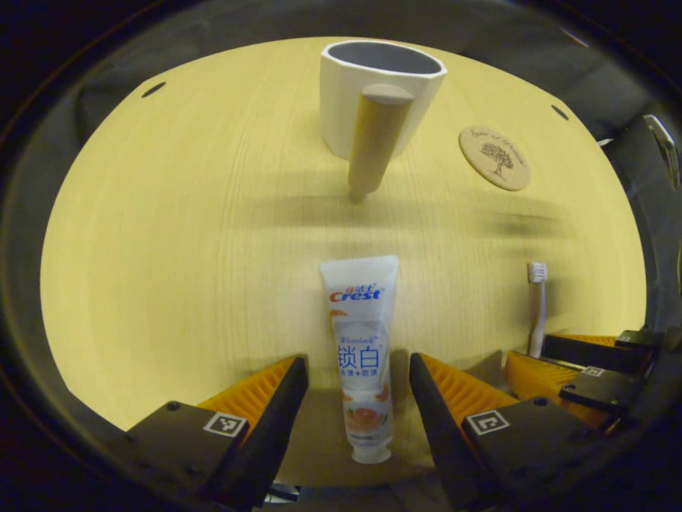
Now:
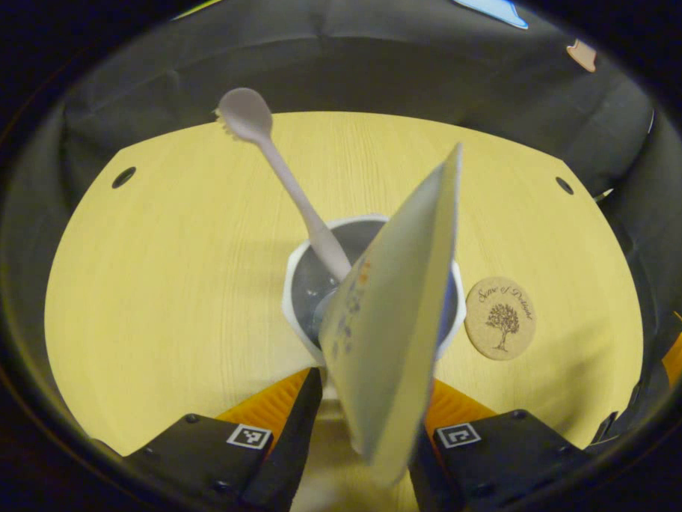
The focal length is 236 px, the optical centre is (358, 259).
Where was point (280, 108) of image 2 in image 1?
[294, 31]
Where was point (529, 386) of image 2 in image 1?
[534, 229]
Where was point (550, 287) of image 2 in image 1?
[540, 160]
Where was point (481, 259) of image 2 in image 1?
[473, 117]
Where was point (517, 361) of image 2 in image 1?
[517, 195]
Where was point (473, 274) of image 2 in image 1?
[465, 121]
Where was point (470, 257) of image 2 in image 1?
[463, 113]
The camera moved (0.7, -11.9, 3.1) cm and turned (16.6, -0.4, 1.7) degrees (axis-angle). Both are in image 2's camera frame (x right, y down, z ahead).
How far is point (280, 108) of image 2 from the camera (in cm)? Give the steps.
In image 1: (294, 31)
Lens distortion: too large to triangulate
Depth ≈ 36.1 cm
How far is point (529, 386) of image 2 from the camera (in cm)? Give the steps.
In image 1: (534, 229)
Lens distortion: too large to triangulate
Depth ≈ 14.4 cm
